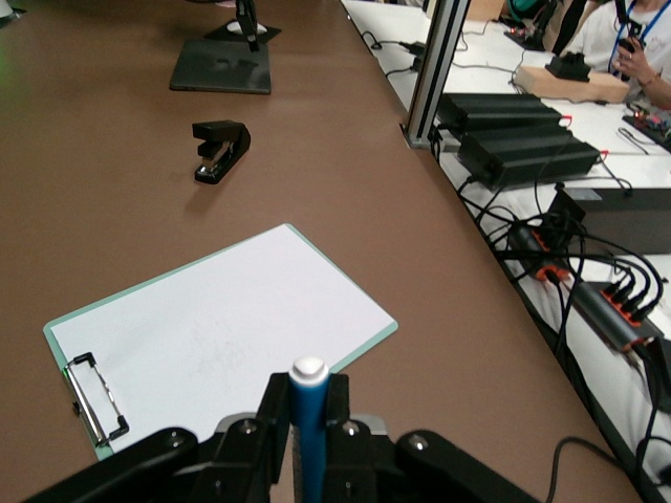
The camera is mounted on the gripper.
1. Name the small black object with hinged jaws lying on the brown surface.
It is a stapler.
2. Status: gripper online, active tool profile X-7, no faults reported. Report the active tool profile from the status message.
Tool profile X-7.
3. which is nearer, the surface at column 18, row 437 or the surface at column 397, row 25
The surface at column 18, row 437
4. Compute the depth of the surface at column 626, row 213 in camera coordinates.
58.0 centimetres
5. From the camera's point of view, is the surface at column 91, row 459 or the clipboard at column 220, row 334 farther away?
The clipboard at column 220, row 334
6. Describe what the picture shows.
A robot gripper holds a blue marker over a brown table with a clipboard of white paper and a black stapler, beside a white table with electronics and cables.
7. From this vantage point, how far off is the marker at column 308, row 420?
14.8 centimetres
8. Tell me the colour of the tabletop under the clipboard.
The tabletop is brown.
